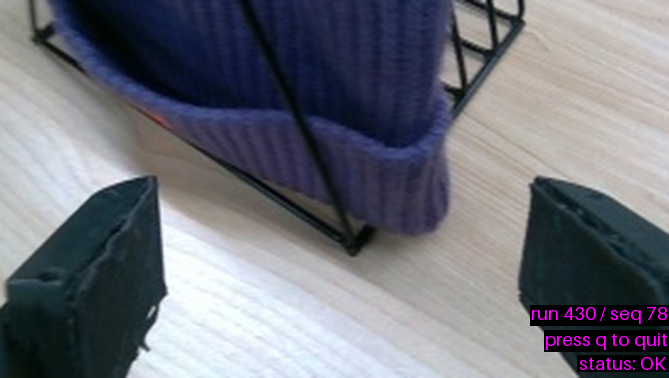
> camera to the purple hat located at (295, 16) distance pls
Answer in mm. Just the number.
150
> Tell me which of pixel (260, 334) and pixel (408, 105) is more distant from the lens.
pixel (260, 334)
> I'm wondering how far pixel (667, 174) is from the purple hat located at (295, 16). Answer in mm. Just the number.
183
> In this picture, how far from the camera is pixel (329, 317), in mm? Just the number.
197
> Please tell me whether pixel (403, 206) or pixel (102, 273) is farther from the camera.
pixel (403, 206)
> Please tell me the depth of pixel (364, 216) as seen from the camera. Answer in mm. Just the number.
196
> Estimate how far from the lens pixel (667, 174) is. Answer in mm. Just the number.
240
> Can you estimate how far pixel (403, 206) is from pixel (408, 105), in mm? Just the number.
42
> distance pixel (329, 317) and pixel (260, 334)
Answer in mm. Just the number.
26
